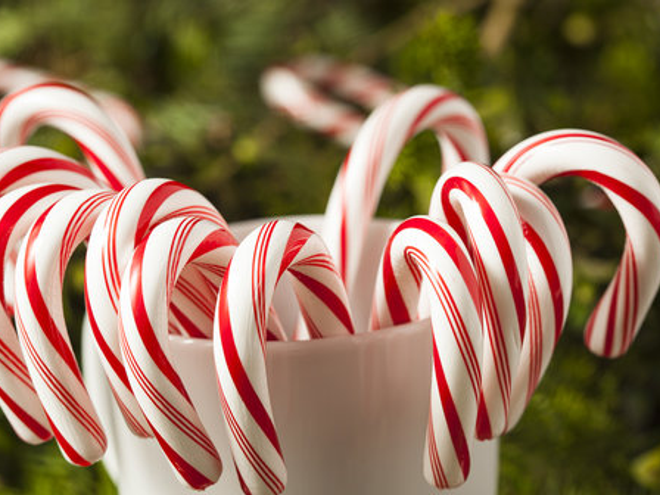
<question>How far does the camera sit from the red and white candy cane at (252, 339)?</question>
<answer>Maybe 25 centimeters.</answer>
